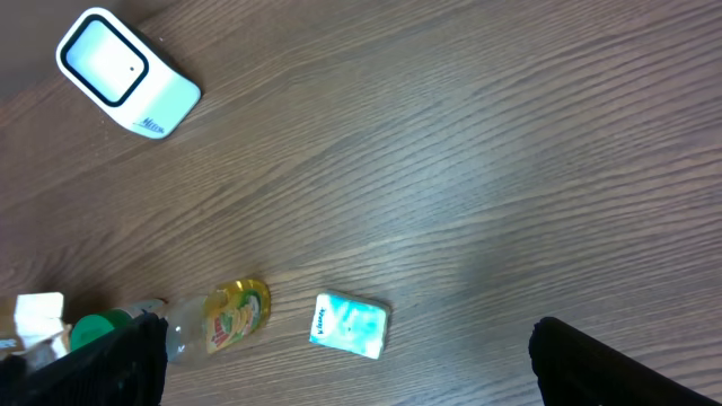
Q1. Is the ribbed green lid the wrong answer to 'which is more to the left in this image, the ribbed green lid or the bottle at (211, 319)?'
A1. no

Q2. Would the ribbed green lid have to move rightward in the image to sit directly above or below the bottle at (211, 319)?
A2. yes

